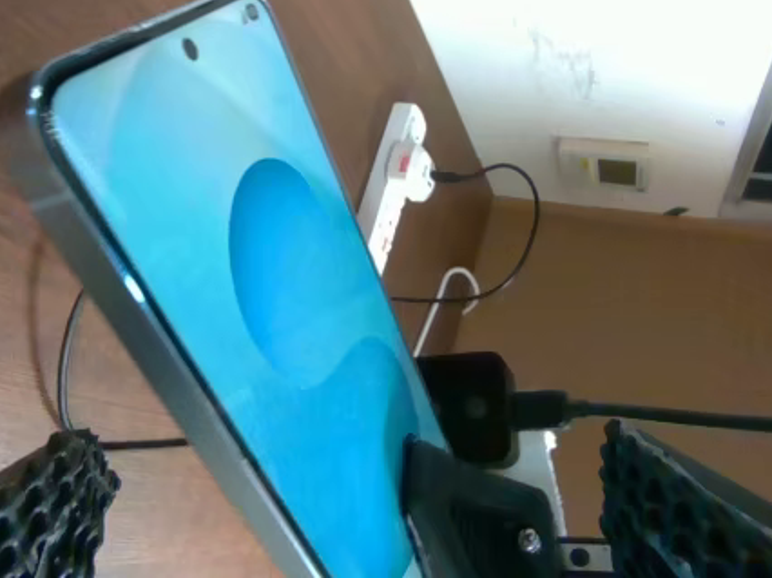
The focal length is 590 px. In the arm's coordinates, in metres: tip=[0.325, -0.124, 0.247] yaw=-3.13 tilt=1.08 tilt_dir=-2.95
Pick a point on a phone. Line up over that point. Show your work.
Phone: pixel (174, 173)
Going straight down, the gripper lands at: (298, 440)
Offset right in the image ≈ -0.010 m
Offset up in the image ≈ 0.046 m
Image right, in the arm's axes = (cos(yaw), sin(yaw)) = (cos(-3.13), sin(-3.13)) = (-1.000, -0.012)
Image up, in the arm's axes = (-sin(yaw), cos(yaw)) = (0.012, -1.000)
Move = offset right × image right + offset up × image up = -0.010 × (-1.000, -0.012) + 0.046 × (0.012, -1.000) = (0.011, -0.046) m
Target = tip + move = (0.325, -0.124) + (0.011, -0.046) = (0.336, -0.170) m
Distance to move = √(0.011² + (-0.046)²) = 0.047 m
Lined up to begin with (within 0.02 m)? 0.047 ≥ 0.02, so no
